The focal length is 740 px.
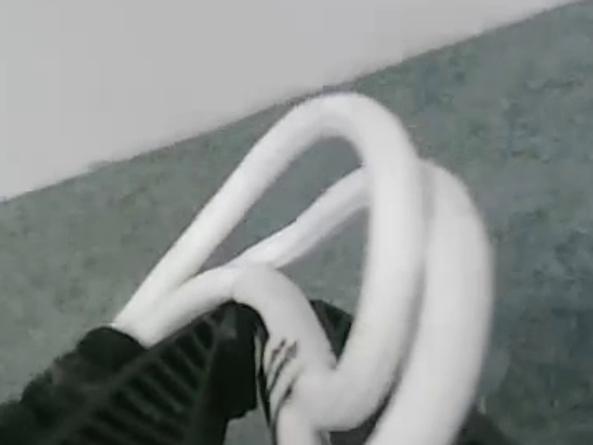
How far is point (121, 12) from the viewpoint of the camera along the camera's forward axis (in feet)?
1.250

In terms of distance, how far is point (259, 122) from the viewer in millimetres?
421

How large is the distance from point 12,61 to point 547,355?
293 mm

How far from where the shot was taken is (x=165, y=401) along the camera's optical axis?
0.345 ft

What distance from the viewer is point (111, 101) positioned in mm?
411

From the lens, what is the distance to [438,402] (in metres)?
0.083

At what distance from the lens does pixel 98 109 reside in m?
0.413

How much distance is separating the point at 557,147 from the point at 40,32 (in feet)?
0.859

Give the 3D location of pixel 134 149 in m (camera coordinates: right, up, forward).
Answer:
(-0.094, 0.043, 0.433)

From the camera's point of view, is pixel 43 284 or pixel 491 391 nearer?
pixel 491 391

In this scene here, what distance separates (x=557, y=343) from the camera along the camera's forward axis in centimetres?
28.3

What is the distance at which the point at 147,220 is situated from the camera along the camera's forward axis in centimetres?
39.1

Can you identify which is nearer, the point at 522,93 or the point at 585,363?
the point at 585,363

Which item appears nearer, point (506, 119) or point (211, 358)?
point (211, 358)

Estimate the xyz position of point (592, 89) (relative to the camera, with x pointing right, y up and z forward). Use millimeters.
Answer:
(148, 66, 360)

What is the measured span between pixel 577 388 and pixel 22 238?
288 millimetres

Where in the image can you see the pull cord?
(389, 248)
